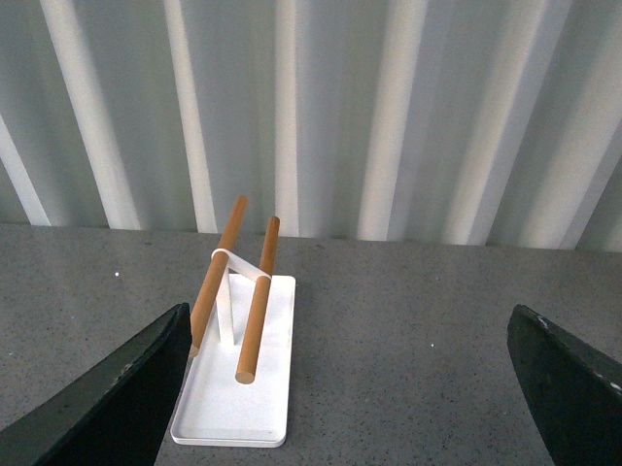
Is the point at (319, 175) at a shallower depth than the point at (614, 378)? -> Nope
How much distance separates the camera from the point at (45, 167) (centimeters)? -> 63.5 cm
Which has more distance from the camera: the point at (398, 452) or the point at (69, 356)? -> The point at (69, 356)
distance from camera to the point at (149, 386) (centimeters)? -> 7.8 cm
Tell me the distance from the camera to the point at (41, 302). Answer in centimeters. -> 51.6 cm
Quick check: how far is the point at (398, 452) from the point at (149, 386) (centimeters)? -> 35.2 cm
